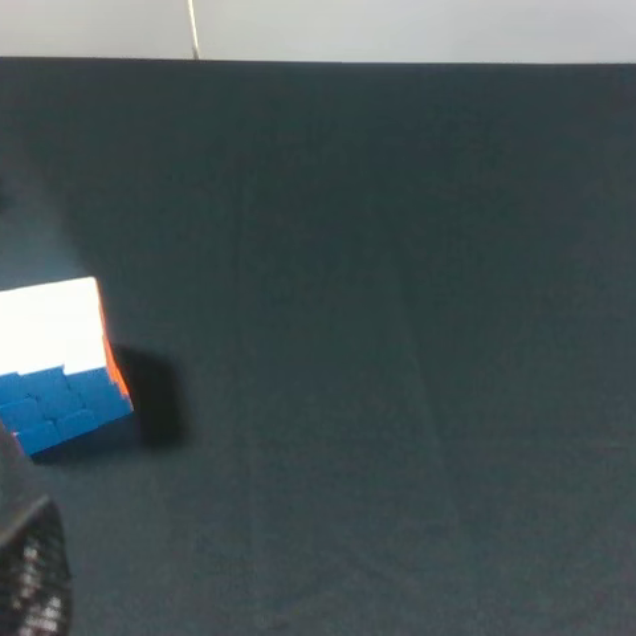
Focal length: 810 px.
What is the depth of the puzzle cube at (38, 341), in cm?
39.7
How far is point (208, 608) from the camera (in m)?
0.355
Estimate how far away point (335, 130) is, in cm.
58.2
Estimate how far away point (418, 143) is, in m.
0.577
